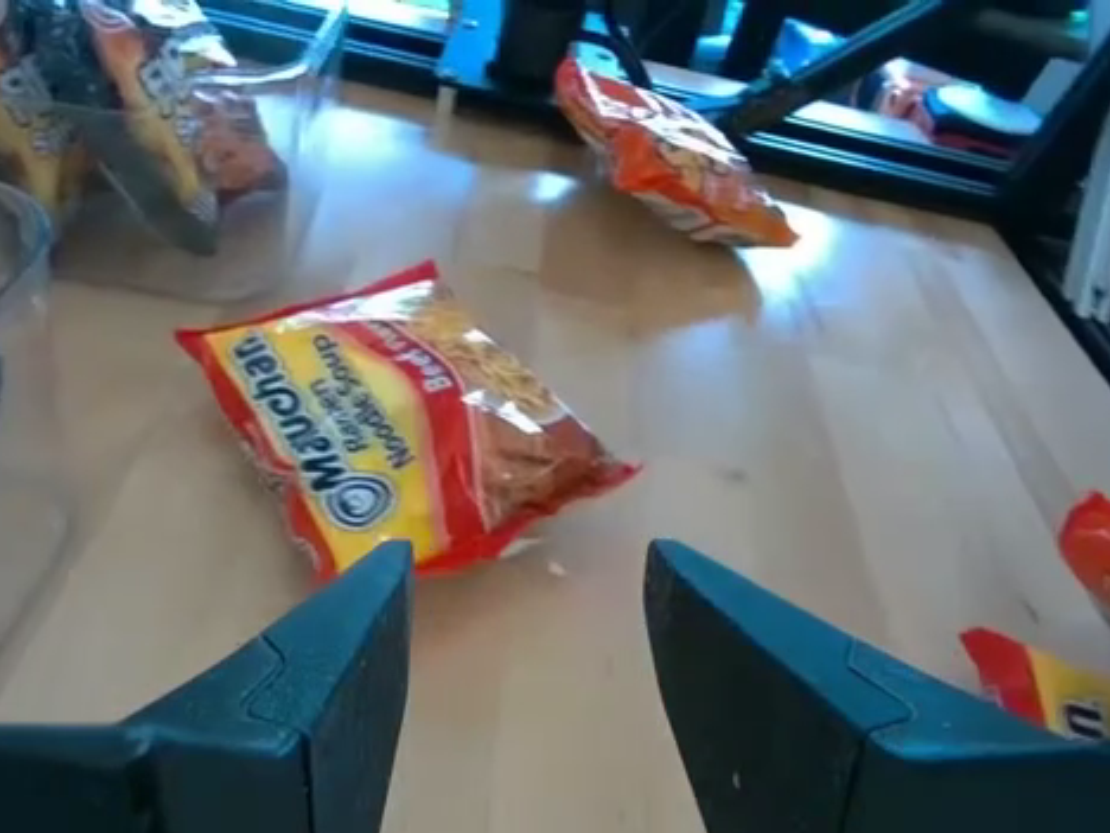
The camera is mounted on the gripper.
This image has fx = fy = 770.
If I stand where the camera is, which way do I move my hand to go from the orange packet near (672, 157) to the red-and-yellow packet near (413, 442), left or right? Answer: Left
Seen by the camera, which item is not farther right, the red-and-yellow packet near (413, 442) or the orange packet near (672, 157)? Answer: The red-and-yellow packet
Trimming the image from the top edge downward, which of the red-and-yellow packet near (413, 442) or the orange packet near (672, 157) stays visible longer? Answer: The red-and-yellow packet
